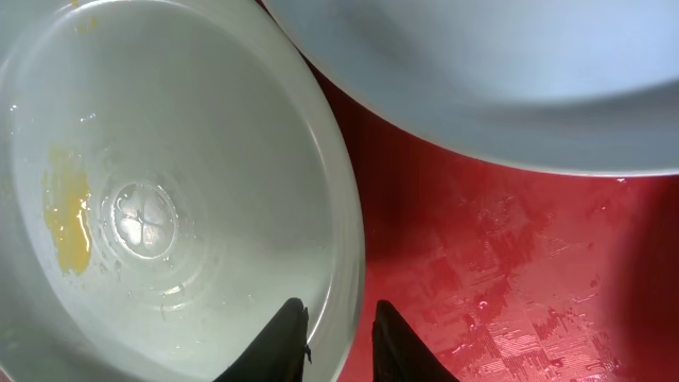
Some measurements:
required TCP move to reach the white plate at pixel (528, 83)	right by 2.0 in; up by 2.3 in; forward by 0.9 in
